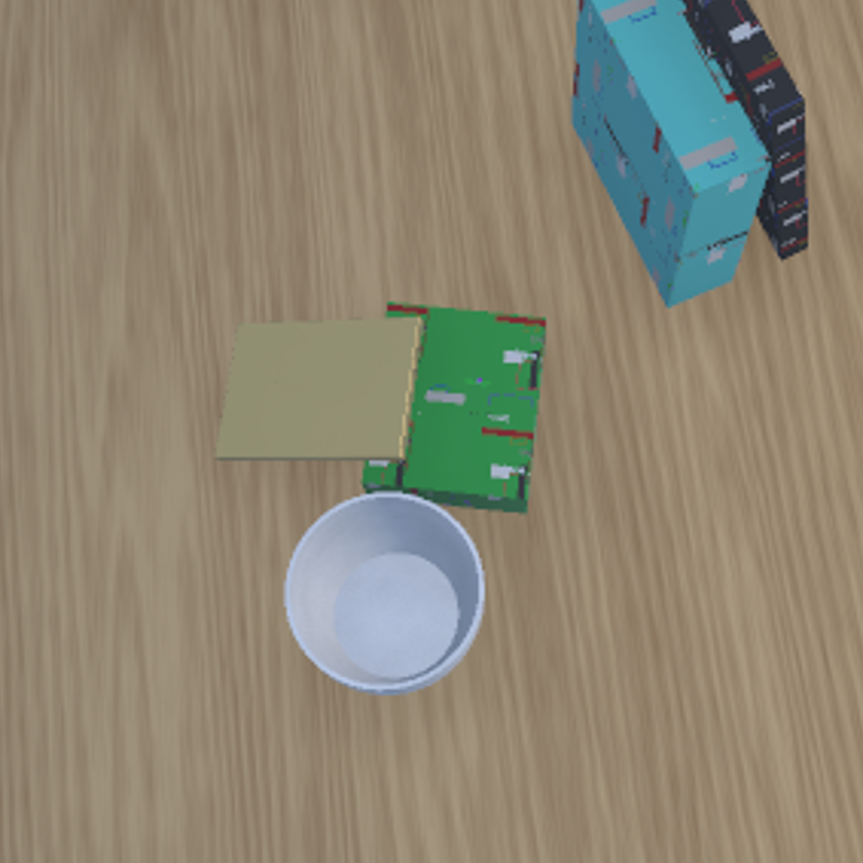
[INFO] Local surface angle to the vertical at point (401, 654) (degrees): 90
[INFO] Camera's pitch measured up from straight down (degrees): 17
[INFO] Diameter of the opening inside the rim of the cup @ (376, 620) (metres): 0.08
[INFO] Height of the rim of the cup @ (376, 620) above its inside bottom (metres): 0.06
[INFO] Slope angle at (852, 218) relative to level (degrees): 0
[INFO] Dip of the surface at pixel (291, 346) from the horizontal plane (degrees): 21
